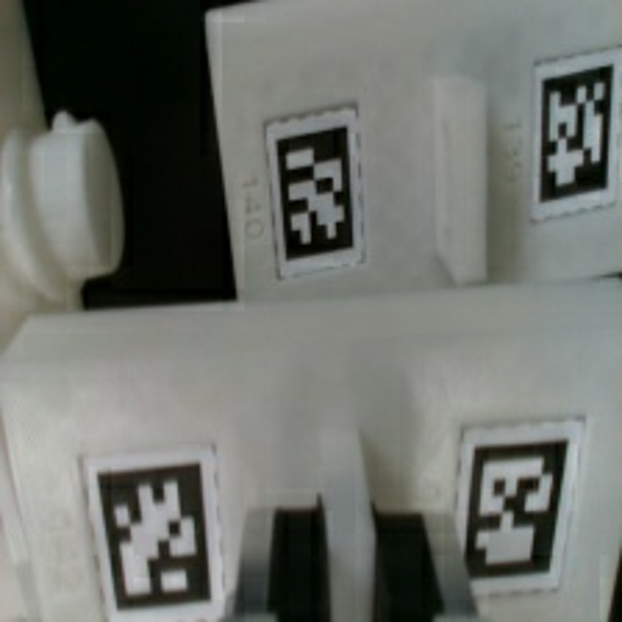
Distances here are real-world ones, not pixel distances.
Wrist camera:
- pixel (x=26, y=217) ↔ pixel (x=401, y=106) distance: 3.6 inches
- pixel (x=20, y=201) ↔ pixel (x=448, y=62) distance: 4.1 inches
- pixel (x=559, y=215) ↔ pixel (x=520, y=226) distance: 0.4 inches
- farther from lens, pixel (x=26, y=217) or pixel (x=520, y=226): pixel (x=520, y=226)
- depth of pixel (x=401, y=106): 4.7 inches
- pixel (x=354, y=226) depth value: 5.0 inches
